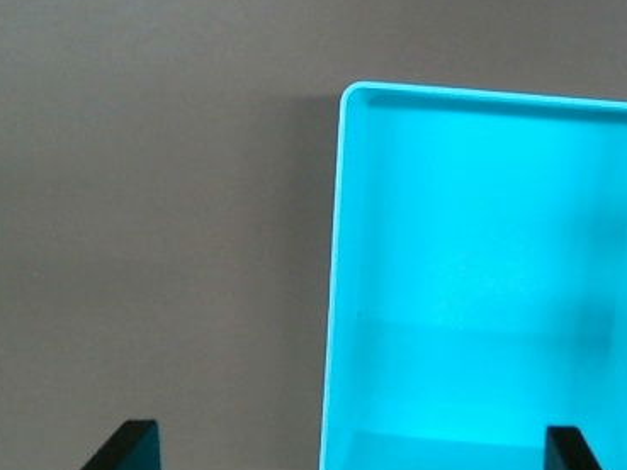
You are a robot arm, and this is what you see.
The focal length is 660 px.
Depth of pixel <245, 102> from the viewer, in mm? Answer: 534
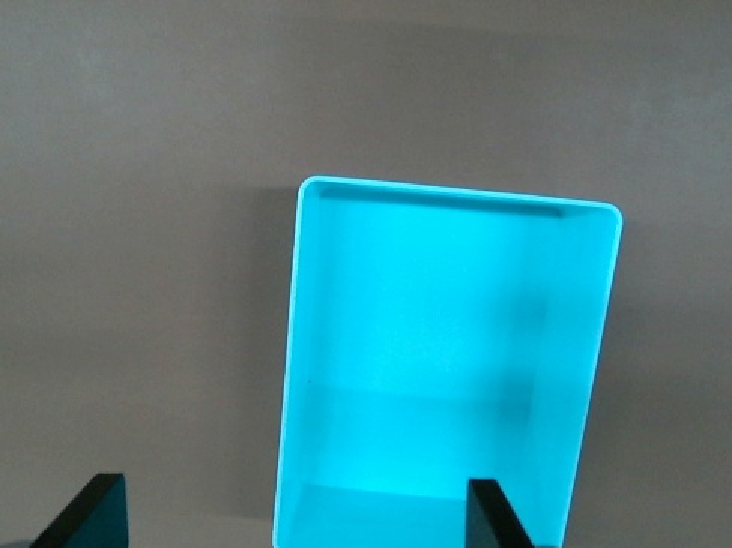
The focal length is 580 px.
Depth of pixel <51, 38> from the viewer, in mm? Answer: 499
